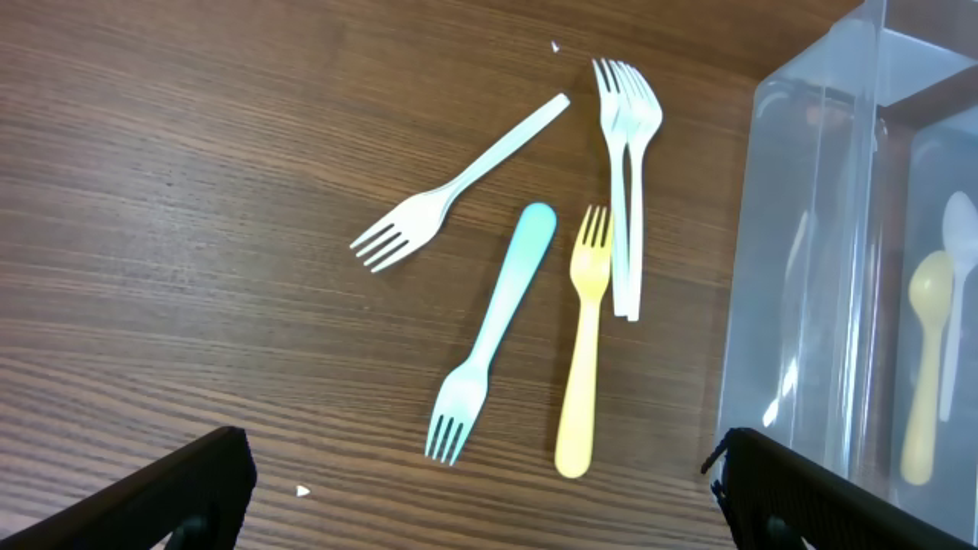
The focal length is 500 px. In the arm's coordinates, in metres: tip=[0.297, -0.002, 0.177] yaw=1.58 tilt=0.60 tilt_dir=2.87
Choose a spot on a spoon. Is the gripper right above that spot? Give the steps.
Spoon: at (932, 281)
Going straight down, the gripper lands at: (425, 375)
Offset right in the picture ~ 0.363 m
Offset up in the picture ~ 0.063 m
Picture right, in the arm's axes = (cos(yaw), sin(yaw)) = (cos(1.58), sin(1.58)) = (-0.009, 1.000)
Picture up, in the arm's axes = (-sin(yaw), cos(yaw)) = (-1.000, -0.009)
Move = offset right * picture right + offset up * picture up = 0.363 * (-0.009, 1.000) + 0.063 * (-1.000, -0.009) = (-0.066, 0.362) m
New position = tip + move = (0.297, -0.002) + (-0.066, 0.362) = (0.231, 0.360) m
Length of the move = sqrt((-0.066)**2 + 0.362**2) = 0.368 m
Lined up (within 0.02 m)? 0.368 >= 0.02, so no
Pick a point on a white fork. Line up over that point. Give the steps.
White fork: at (405, 228)
Going straight down, the gripper lands at: (425, 375)
Offset right in the picture ~ -0.013 m
Offset up in the picture ~ 0.083 m
Picture right, in the arm's axes = (cos(yaw), sin(yaw)) = (cos(1.58), sin(1.58)) = (-0.009, 1.000)
Picture up, in the arm's axes = (-sin(yaw), cos(yaw)) = (-1.000, -0.009)
Move = offset right * picture right + offset up * picture up = -0.013 * (-0.009, 1.000) + 0.083 * (-1.000, -0.009) = (-0.083, -0.014) m
New position = tip + move = (0.297, -0.002) + (-0.083, -0.014) = (0.214, -0.016) m
Length of the move = sqrt((-0.083)**2 + (-0.014)**2) = 0.084 m
Lined up already (within 0.02 m)? 0.084 >= 0.02, so no
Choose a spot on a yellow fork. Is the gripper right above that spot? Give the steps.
Yellow fork: at (592, 245)
Going straight down, the gripper lands at: (425, 375)
Offset right in the picture ~ 0.101 m
Offset up in the picture ~ 0.078 m
Picture right, in the arm's axes = (cos(yaw), sin(yaw)) = (cos(1.58), sin(1.58)) = (-0.009, 1.000)
Picture up, in the arm's axes = (-sin(yaw), cos(yaw)) = (-1.000, -0.009)
Move = offset right * picture right + offset up * picture up = 0.101 * (-0.009, 1.000) + 0.078 * (-1.000, -0.009) = (-0.079, 0.100) m
New position = tip + move = (0.297, -0.002) + (-0.079, 0.100) = (0.218, 0.098) m
Length of the move = sqrt((-0.079)**2 + 0.100**2) = 0.127 m
Lined up (within 0.02 m)? 0.127 >= 0.02, so no
